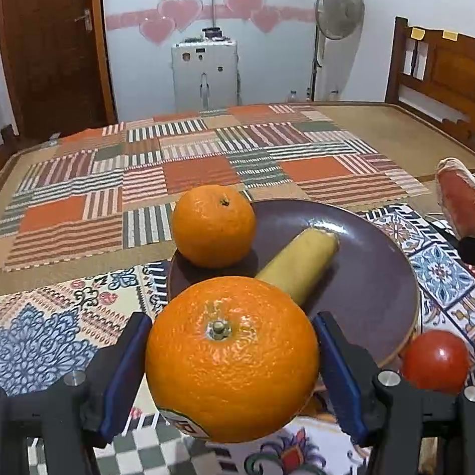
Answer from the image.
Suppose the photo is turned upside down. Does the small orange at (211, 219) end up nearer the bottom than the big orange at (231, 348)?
Yes
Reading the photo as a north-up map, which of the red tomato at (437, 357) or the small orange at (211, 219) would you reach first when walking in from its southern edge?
The red tomato
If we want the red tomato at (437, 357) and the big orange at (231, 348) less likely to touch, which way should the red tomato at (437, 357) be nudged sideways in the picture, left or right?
Right
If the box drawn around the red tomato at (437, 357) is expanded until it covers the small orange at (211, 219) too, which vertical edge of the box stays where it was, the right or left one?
Right
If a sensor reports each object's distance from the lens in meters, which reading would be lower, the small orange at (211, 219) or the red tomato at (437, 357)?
The red tomato
